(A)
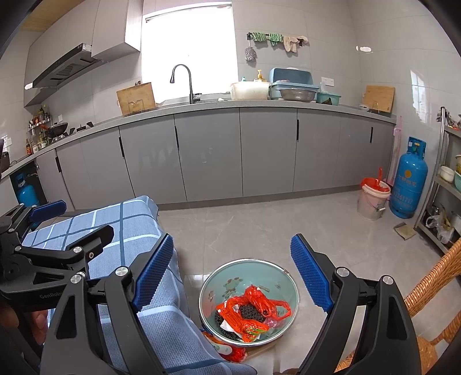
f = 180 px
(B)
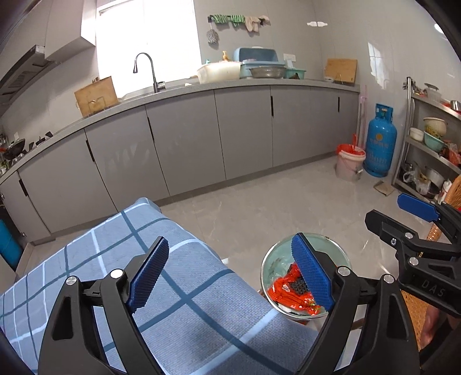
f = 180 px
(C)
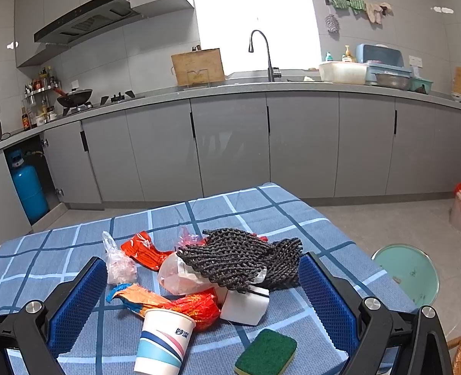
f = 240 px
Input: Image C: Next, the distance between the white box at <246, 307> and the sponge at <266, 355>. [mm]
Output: 74mm
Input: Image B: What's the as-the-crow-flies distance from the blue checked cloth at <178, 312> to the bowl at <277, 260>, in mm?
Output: 311mm
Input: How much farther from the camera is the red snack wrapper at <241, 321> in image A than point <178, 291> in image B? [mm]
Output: 109mm
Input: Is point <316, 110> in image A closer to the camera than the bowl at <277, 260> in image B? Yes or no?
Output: No
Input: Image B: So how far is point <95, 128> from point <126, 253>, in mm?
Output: 917mm
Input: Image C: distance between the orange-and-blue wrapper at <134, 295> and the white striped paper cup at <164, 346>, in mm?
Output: 107mm
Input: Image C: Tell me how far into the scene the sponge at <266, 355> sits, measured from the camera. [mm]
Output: 224mm
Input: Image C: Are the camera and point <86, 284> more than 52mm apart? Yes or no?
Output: Yes
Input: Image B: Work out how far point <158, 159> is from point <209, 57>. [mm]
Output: 1057mm
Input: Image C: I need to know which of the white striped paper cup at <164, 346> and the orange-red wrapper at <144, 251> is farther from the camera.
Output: The orange-red wrapper
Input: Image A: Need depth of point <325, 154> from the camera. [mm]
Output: 1246mm
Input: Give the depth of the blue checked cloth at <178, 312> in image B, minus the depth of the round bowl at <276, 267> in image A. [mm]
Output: -176mm
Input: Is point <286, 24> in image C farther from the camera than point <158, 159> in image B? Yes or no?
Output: Yes
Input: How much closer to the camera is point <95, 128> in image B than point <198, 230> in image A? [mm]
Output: 352mm
